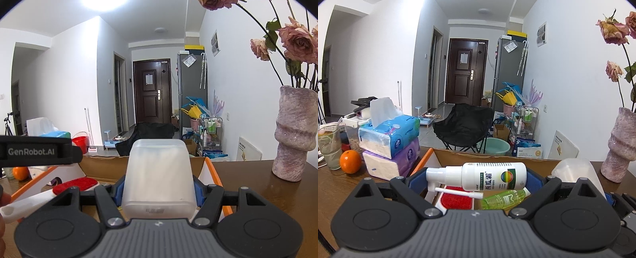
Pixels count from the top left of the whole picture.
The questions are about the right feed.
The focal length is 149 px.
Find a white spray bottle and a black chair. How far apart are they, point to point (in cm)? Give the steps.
White spray bottle: at (493, 175), depth ≈ 12.8 cm
Black chair: at (463, 123), depth ≈ 164.6 cm
Offset across the image ≈ 21.5 cm
Depth offset = 164.6 - 12.8 = 151.8 cm
Straight-line distance = sqrt(offset across the image^2 + depth offset^2) = sqrt(21.5^2 + 151.8^2) = 153.3 cm
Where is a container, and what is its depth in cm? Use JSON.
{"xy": [574, 169], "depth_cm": 15.7}
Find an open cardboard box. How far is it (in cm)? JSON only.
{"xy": [497, 159], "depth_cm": 32.0}
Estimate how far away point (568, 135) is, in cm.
110.2
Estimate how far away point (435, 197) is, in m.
0.27
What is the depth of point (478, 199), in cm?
28.1
